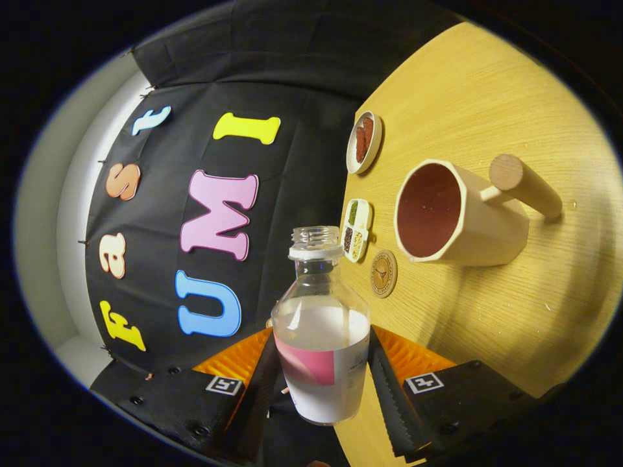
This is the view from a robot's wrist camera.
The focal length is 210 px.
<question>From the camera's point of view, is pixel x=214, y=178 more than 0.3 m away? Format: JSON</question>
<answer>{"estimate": true}</answer>
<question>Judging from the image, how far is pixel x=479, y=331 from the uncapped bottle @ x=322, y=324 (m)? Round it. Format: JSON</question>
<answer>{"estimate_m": 0.17}</answer>
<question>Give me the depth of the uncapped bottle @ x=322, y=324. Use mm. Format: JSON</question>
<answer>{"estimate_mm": 102}</answer>
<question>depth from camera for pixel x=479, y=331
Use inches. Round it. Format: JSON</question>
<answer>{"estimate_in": 5}</answer>
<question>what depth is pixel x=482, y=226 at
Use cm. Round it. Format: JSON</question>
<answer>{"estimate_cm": 10}</answer>
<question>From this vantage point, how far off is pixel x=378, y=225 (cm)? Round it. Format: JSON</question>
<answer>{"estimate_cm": 42}</answer>
